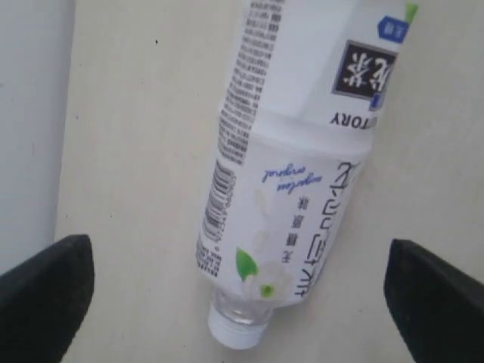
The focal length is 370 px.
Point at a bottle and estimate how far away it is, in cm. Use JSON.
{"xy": [301, 110], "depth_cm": 12.2}
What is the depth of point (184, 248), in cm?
23.8
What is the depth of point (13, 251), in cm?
29.2
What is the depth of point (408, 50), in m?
0.157
